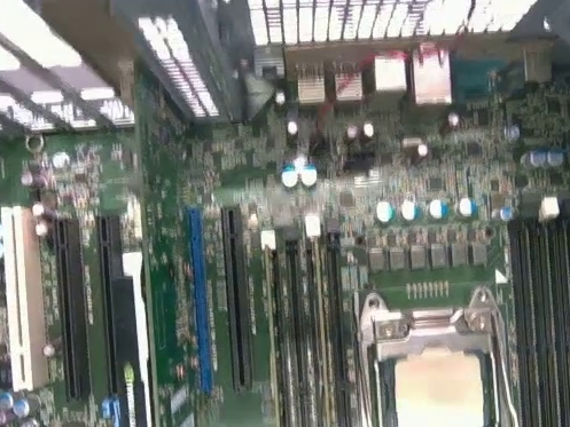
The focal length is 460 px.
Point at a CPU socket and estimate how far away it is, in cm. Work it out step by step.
Location: (434, 376)
Edges: (359, 393), (509, 386)
Size in pixels = sqrt((509 - 359)**2 + (393 - 386)**2) = 150 px
True size ~ 7.7 cm
Depth = focal length * true size / size in pixels = 460 * 7.7 / 150 = 23.6 cm
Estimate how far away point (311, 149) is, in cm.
22.9
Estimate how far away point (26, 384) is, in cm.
21.0
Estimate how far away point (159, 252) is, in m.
0.17
